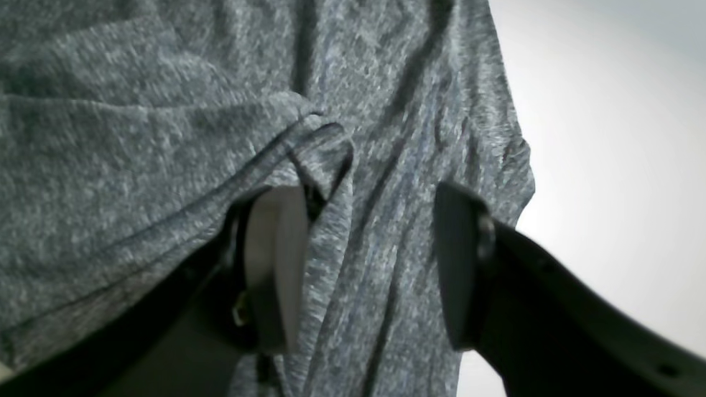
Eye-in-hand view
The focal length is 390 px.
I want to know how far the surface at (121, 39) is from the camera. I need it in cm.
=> 20.3 centimetres
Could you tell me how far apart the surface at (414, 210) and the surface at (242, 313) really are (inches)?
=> 5.3 inches
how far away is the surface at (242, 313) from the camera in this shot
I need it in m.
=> 0.088 metres
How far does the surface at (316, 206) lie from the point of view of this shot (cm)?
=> 20.0 centimetres
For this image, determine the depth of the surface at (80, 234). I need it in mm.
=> 178 millimetres
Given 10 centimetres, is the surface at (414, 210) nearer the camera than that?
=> no
